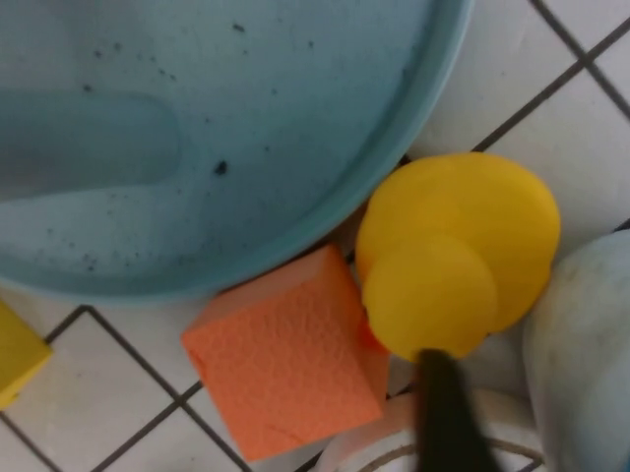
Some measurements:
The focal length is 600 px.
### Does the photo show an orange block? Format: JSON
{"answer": true}

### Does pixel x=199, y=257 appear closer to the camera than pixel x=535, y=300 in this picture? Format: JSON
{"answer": false}

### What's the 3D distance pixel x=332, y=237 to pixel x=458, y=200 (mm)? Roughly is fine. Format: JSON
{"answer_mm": 44}

